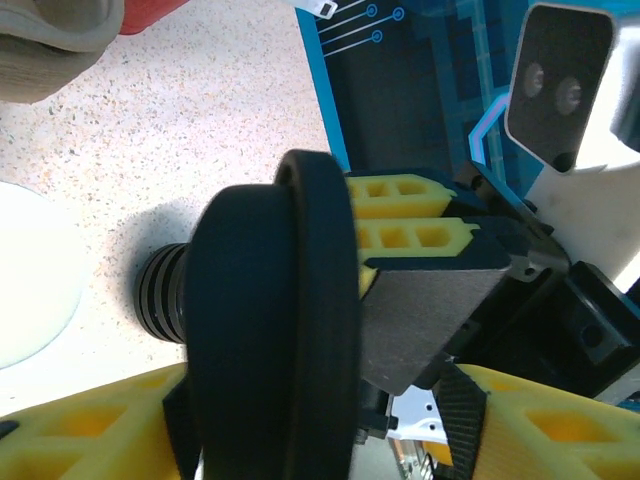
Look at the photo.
1. Need depth of the spot at pixel <359, 201> from the camera. Measure in cm. Use a full sentence.
By my estimate, the spot at pixel <359, 201> is 12.6 cm from the camera.
2. The spot at pixel <223, 148> — depth in cm? Use a full sentence.
The distance between the lens and the spot at pixel <223, 148> is 43.9 cm.
3. Please tell me the depth of the spot at pixel <334, 196> as seen from the camera. Measure in cm. Use a full sentence.
The estimated depth of the spot at pixel <334, 196> from the camera is 6.5 cm.
4. What's farther from the viewpoint: the spot at pixel <629, 167> or the spot at pixel <272, 84>? Use a full sentence.
Ranking the spot at pixel <629, 167> and the spot at pixel <272, 84> by depth, the farther comes out as the spot at pixel <272, 84>.
5. From the camera's point of view, is the spot at pixel <555, 344> or the spot at pixel <73, 114> farther away? Use a full sentence.
Between the spot at pixel <555, 344> and the spot at pixel <73, 114>, the one that lies farther from the camera is the spot at pixel <73, 114>.
6. need distance the spot at pixel <555, 344> to the spot at pixel <334, 196>
Measure in cm. Use a full sentence.
The spot at pixel <334, 196> lies at a distance from the spot at pixel <555, 344> of about 9.2 cm.
